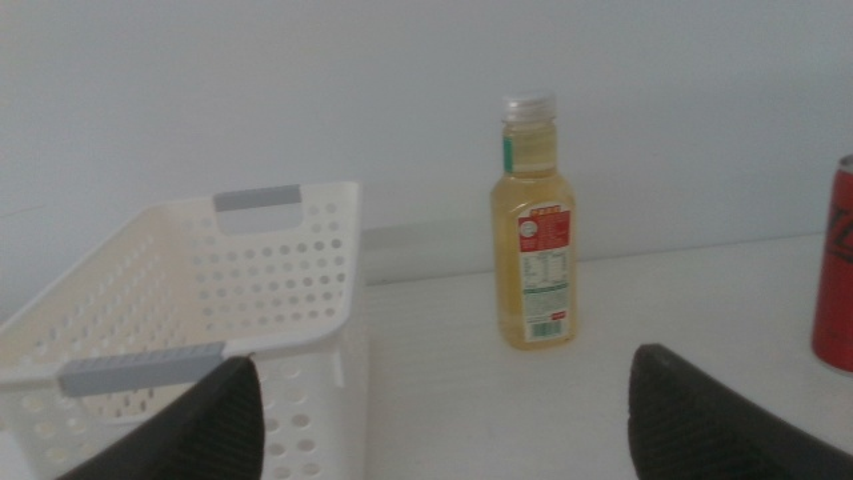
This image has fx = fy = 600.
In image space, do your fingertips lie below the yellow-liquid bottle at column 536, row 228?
yes

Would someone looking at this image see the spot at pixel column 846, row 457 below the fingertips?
yes

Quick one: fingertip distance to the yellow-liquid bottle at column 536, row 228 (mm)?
336

